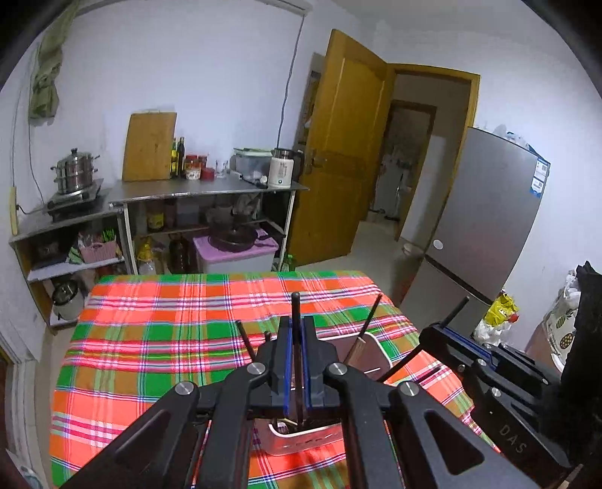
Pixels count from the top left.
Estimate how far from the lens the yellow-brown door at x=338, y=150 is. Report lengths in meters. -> From where the picture was taken, the yellow-brown door at x=338, y=150 is about 1.57 metres away.
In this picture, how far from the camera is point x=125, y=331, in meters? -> Looking through the camera, point x=125, y=331 is about 0.33 metres away.
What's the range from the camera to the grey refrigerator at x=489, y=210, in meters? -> The camera is separated from the grey refrigerator at x=489, y=210 by 0.81 metres.
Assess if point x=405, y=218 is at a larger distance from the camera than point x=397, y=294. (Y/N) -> Y.
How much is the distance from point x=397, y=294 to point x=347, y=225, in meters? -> As the crow flies, point x=397, y=294 to point x=347, y=225 is 0.79 metres.
